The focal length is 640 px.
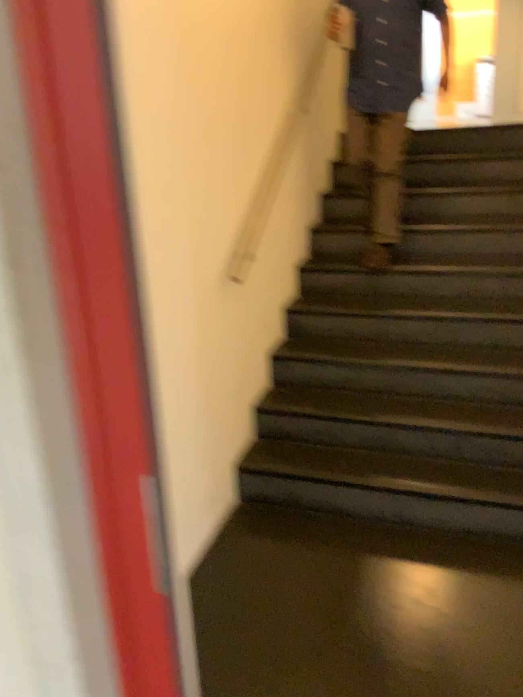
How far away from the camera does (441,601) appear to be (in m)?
2.21

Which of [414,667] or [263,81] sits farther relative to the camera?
[263,81]

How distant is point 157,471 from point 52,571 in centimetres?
20

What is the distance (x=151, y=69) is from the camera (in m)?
1.85

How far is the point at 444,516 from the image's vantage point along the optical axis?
8.39ft

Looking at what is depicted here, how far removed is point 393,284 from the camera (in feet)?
11.3

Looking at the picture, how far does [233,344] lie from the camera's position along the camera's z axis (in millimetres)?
2687

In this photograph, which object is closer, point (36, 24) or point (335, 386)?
point (36, 24)

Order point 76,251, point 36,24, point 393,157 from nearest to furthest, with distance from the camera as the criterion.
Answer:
1. point 36,24
2. point 76,251
3. point 393,157

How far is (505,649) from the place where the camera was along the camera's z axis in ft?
6.54

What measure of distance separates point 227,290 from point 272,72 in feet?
3.55

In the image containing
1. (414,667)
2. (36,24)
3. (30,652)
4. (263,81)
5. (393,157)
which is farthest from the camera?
(393,157)

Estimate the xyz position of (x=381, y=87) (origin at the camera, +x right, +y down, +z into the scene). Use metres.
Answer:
(0.60, -1.31, 3.20)

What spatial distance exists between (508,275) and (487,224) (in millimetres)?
386

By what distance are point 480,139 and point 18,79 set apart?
378 cm

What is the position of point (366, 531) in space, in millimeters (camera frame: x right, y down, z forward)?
(426, 746, 2608)

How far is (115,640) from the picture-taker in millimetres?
998

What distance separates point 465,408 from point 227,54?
1.78m

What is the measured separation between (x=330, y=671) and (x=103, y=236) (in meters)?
1.63

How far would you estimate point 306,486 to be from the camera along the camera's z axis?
2729 mm

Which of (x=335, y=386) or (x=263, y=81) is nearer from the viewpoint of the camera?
(x=263, y=81)

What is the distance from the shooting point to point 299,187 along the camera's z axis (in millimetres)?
3440

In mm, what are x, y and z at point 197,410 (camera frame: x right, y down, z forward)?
(-236, 229, 2338)
